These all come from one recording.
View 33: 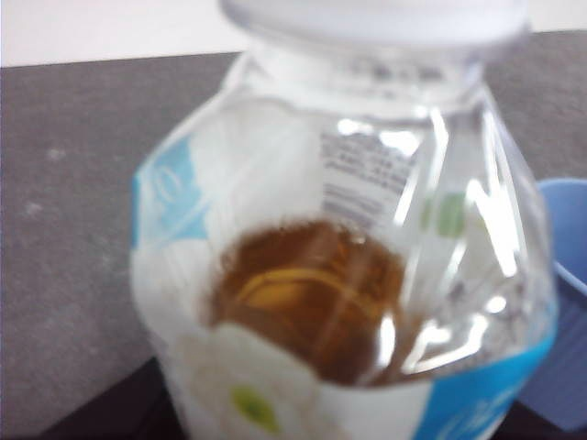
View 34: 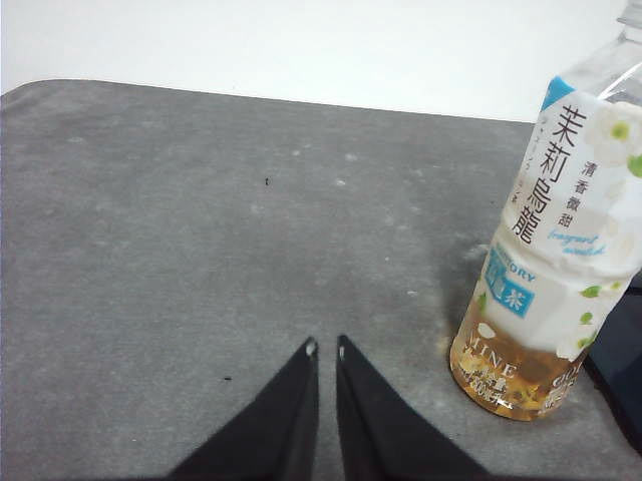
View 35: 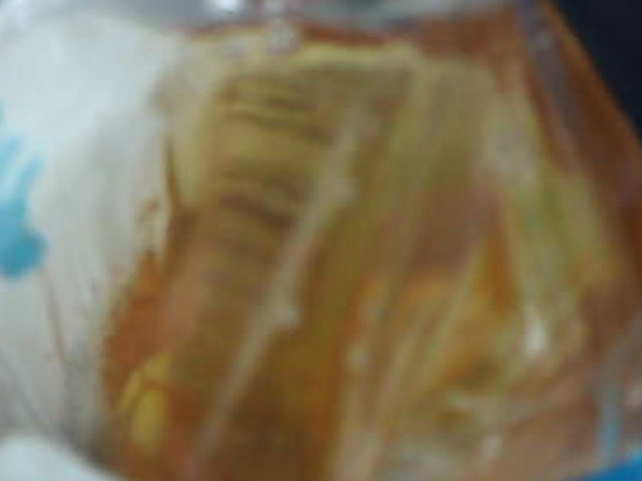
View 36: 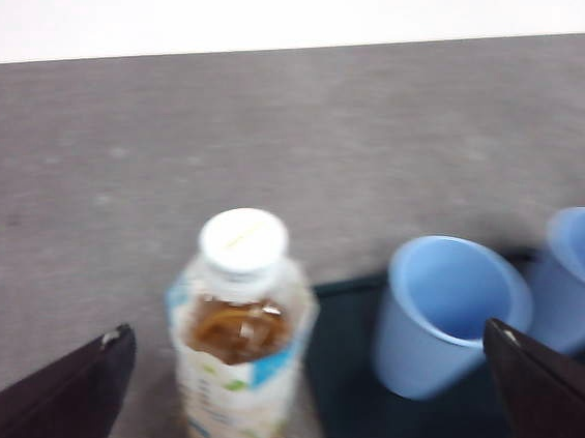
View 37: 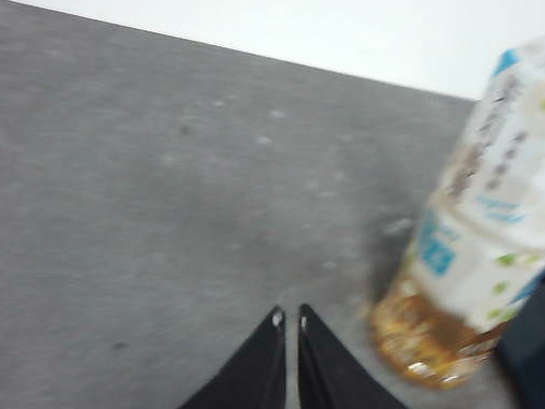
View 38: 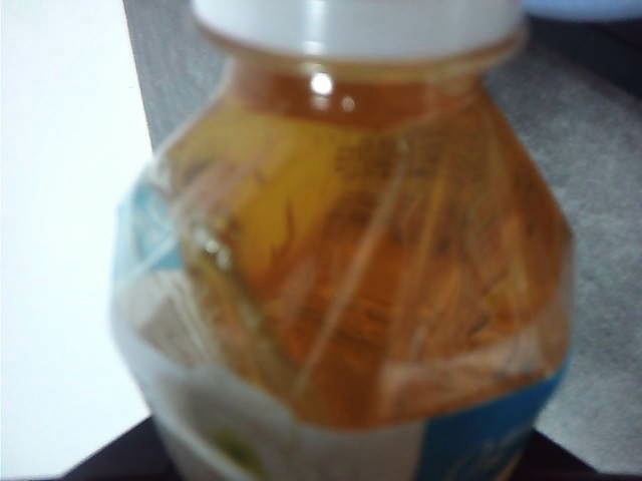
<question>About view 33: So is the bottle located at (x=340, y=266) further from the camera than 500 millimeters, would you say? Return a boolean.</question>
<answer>false</answer>
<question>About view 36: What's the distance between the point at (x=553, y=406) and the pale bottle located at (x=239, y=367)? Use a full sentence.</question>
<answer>The 3D distance between the point at (x=553, y=406) and the pale bottle located at (x=239, y=367) comes to 130 millimeters.</answer>
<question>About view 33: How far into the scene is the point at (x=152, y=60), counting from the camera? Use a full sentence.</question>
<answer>By my estimate, the point at (x=152, y=60) is 534 millimeters from the camera.</answer>
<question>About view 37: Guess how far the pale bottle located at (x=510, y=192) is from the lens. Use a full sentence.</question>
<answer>The pale bottle located at (x=510, y=192) lies at roughly 199 millimeters from the camera.</answer>
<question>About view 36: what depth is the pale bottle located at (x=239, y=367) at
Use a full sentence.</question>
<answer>The pale bottle located at (x=239, y=367) lies at roughly 195 millimeters from the camera.</answer>
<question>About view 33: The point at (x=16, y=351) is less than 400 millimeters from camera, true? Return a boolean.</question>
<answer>true</answer>
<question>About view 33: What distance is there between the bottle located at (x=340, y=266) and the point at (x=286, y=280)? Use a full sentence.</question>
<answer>The direct distance between the bottle located at (x=340, y=266) and the point at (x=286, y=280) works out to 42 millimeters.</answer>
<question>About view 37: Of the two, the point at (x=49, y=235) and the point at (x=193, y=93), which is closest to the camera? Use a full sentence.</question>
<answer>In the comparison between the point at (x=49, y=235) and the point at (x=193, y=93), the closer to the camera is the point at (x=49, y=235).</answer>
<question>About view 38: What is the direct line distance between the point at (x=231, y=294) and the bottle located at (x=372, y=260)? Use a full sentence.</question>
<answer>The real-world distance between the point at (x=231, y=294) and the bottle located at (x=372, y=260) is approximately 70 millimeters.</answer>
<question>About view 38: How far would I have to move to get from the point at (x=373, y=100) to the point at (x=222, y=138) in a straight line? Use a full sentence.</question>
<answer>The distance of the point at (x=373, y=100) from the point at (x=222, y=138) is about 92 millimeters.</answer>
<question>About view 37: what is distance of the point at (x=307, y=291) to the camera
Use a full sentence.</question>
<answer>The distance between the lens and the point at (x=307, y=291) is 314 millimeters.</answer>
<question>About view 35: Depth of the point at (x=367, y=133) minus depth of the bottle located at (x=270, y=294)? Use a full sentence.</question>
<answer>From the camera, the point at (x=367, y=133) is more distant than the bottle located at (x=270, y=294) by 40 millimeters.</answer>
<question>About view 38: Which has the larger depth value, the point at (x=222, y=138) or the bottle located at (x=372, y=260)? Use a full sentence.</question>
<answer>Seen from the camera, of the point at (x=222, y=138) and the bottle located at (x=372, y=260) the further one is the point at (x=222, y=138).</answer>
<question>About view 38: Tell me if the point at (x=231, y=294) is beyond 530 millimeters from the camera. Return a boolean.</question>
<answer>false</answer>
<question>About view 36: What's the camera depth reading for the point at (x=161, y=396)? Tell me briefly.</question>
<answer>The point at (x=161, y=396) sits 347 millimeters from the camera.</answer>
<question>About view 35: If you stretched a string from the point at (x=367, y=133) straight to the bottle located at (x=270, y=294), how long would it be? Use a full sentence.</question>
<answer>The distance of the point at (x=367, y=133) from the bottle located at (x=270, y=294) is about 60 millimeters.</answer>
